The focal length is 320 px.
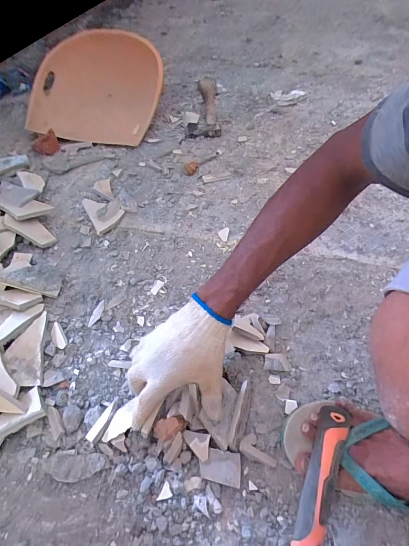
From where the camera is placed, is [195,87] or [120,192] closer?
[120,192]

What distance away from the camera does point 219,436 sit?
0.437 meters

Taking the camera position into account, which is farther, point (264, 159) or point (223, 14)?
point (223, 14)

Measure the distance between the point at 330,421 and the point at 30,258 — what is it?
0.597 metres

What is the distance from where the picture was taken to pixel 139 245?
67.3cm

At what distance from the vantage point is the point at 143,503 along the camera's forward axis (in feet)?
1.342

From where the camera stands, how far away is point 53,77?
2.883 feet

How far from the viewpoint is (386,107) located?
0.980 ft

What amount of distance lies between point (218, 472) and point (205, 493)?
0.099 ft

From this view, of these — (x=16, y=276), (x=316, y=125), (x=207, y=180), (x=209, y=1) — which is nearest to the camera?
(x=16, y=276)

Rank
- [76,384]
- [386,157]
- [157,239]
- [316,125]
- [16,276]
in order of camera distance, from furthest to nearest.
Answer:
[316,125] → [157,239] → [16,276] → [76,384] → [386,157]

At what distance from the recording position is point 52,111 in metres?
0.939

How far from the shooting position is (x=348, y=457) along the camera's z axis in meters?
0.404

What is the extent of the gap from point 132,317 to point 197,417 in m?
0.215

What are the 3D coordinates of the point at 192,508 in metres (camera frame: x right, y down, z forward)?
(-0.015, 0.302, 0.404)

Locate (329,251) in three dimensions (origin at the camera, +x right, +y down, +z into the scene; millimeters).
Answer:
(267, -45, 675)

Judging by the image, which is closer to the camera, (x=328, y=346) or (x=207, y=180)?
(x=328, y=346)

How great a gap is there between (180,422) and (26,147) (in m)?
0.807

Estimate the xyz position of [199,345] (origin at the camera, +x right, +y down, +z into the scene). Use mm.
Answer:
(-7, 93, 405)

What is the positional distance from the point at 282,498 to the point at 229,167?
706 millimetres

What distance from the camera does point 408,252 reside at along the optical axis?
671mm

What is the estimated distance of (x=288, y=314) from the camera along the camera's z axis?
583mm

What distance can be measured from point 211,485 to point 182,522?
5.4cm
